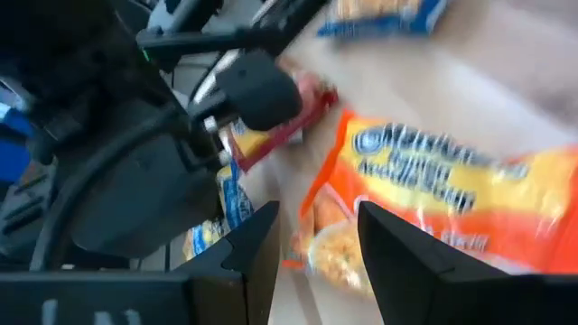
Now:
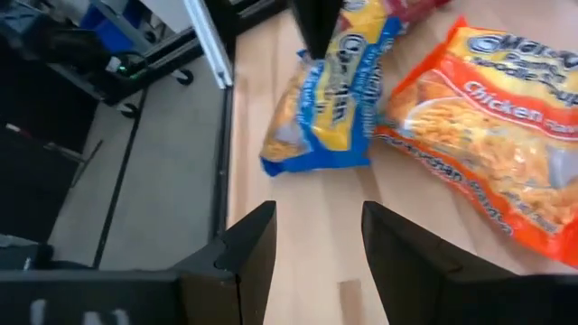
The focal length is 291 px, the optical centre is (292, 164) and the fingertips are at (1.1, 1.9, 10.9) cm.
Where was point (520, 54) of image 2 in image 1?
[401, 150]
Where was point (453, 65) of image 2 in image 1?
[343, 175]
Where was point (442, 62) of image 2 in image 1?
[333, 173]
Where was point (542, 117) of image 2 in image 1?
[433, 231]
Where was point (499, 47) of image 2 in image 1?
[382, 143]
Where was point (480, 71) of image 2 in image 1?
[367, 180]
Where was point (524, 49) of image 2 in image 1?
[404, 142]
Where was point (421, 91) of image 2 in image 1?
[317, 216]
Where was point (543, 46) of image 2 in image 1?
[421, 134]
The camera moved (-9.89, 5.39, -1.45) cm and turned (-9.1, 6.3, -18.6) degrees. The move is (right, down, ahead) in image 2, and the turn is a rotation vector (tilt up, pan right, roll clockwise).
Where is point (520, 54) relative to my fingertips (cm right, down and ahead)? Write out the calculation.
Same point in image 1: (401, 150)
Lens distortion: small
Corrected for the turn = (401, 150) rotated by (9.1, -6.3, 18.6) degrees = (373, 135)
Shift in x = 373 - 520 = -147 px
Pixels from centre = 373 - 292 = 81 px
Depth = (focal length × move right - pixels from centre × move ahead) / shift = (291 × (-9.89) - 81 × (-1.45)) / (-147) = (-2877.99 - (-117.45)) / (-147) = -2760.54 / (-147) = 18.8 cm
Right of the camera ≈ 15.0 cm
Down from the camera ≈ -7.2 cm
Offset = (right, down, depth) - fingertips = (15.0, -7.2, 18.8) - (1.1, 1.9, 10.9) = (13.9, -9.1, 7.9) cm
If I closed now, would that point be between the fingertips? no
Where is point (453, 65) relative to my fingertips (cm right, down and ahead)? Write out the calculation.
Same point in image 1: (343, 175)
Lens distortion: small
Corrected for the turn = (343, 175) rotated by (9.1, -6.3, 18.6) degrees = (312, 140)
Shift in x = 312 - 453 = -141 px
Pixels from centre = 312 - 292 = 20 px
Depth = (focal length × move right - pixels from centre × move ahead) / shift = (291 × (-9.89) - 20 × (-1.45)) / (-141) = (-2877.99 - (-29)) / (-141) = -2848.99 / (-141) = 20.2 cm
Right of the camera = (x - centre x) × depth / focal length = (453 - 292) × 20.2 / 291 = 11.2 cm
Down from the camera = (y - centre y) × depth / focal length = (65 - 164) × 20.2 / 291 = -6.9 cm
Offset = (right, down, depth) - fingertips = (11.2, -6.9, 20.2) - (1.1, 1.9, 10.9) = (10.1, -8.8, 9.3) cm
If I closed now, would that point be between the fingertips? no
